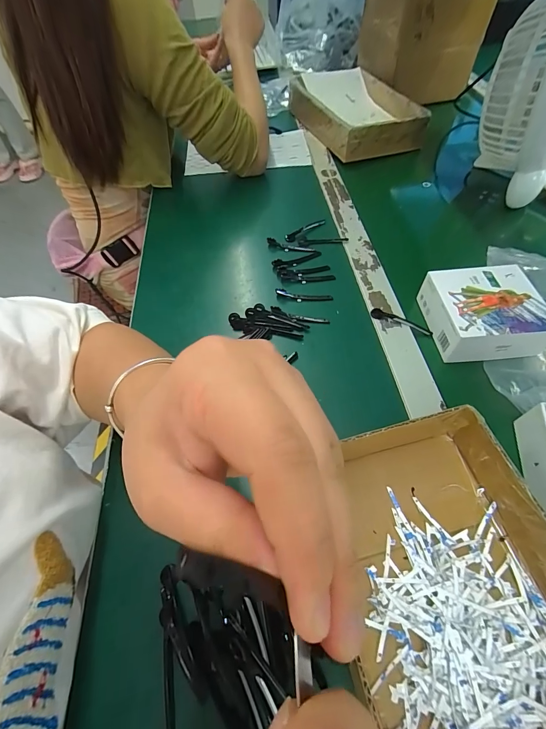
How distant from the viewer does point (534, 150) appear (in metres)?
0.458

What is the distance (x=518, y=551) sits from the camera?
253 millimetres

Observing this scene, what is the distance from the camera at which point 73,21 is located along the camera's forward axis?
449 millimetres

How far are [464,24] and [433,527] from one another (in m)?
0.936

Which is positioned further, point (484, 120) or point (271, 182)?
point (271, 182)

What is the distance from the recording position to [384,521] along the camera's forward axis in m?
0.271

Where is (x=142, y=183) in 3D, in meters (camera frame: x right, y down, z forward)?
(-0.223, -0.308, 0.556)

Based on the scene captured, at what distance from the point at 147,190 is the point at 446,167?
0.761 metres

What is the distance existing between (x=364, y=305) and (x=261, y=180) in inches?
13.88

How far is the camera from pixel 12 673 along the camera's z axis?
0.570 ft

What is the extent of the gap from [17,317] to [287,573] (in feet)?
0.816

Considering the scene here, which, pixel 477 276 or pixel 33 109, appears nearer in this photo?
pixel 477 276

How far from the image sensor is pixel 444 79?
2.490 ft

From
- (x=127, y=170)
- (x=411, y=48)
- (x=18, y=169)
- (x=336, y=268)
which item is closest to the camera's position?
(x=336, y=268)

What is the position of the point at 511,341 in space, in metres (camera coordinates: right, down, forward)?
(0.248, -0.024, 0.339)

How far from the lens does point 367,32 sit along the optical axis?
0.729m

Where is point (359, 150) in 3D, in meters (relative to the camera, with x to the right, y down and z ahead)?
(0.159, -0.391, 0.596)

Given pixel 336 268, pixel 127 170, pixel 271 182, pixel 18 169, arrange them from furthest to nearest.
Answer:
pixel 18 169, pixel 271 182, pixel 127 170, pixel 336 268

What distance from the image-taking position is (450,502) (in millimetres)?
274

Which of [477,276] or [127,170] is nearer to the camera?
[477,276]

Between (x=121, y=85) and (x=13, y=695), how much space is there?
644 mm

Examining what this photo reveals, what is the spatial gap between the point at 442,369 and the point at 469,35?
75.9cm

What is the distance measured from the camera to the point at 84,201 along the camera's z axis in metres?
0.587
